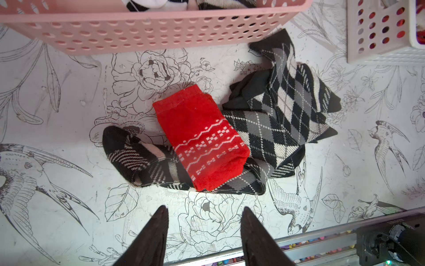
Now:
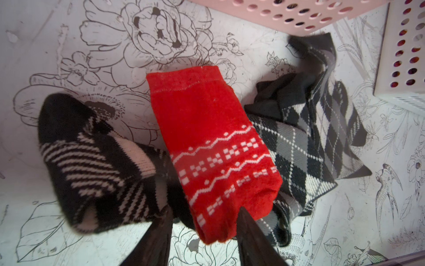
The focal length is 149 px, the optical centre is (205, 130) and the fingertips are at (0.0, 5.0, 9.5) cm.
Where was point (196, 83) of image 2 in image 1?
[182, 101]
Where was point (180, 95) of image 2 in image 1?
[173, 111]
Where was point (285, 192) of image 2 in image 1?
[259, 158]
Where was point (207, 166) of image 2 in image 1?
[196, 149]
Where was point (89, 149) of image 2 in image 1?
[131, 151]
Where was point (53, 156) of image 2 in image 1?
[115, 158]
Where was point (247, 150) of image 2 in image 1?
[222, 135]
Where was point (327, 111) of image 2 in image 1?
[290, 92]
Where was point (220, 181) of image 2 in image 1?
[204, 156]
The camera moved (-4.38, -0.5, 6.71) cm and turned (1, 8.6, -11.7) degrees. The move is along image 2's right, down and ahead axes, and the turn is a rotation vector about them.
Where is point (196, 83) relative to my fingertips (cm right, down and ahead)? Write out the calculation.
Same point in image 1: (182, 101)
Lens distortion: small
With the camera's turn undone = (182, 101) rotated by (-1, -8.6, 11.7) degrees = (165, 96)
Parallax in x = 165 - 196 = -31 px
Pixels from centre = 165 - 205 = -40 px
Depth = (focal length * move right - pixels from centre * move ahead) / parallax = (149 * (-4.38) - (-40) * 6.71) / (-31) = (-652.62 - (-268.4)) / (-31) = -384.22 / (-31) = 12.4 cm
Right of the camera ~ -0.7 cm
Down from the camera ~ -3.7 cm
From the fingertips = (right, down, depth) - fingertips = (-0.7, -3.7, 12.4) - (0.0, 5.0, 9.5) = (-0.7, -8.7, 2.9) cm
Between the fingers? no
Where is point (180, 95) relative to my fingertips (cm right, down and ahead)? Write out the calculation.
Same point in image 1: (173, 111)
Lens distortion: small
With the camera's turn undone = (173, 111) rotated by (-1, -8.6, 11.7) degrees = (153, 104)
Parallax in x = 153 - 180 = -27 px
Pixels from centre = 153 - 205 = -52 px
Depth = (focal length * move right - pixels from centre * move ahead) / parallax = (149 * (-4.38) - (-52) * 6.71) / (-27) = (-652.62 - (-348.92)) / (-27) = -303.7 / (-27) = 11.2 cm
Right of the camera ~ -1.9 cm
Down from the camera ~ -2.5 cm
From the fingertips = (right, down, depth) - fingertips = (-1.9, -2.5, 11.2) - (0.0, 5.0, 9.5) = (-1.9, -7.5, 1.7) cm
Between the fingers? no
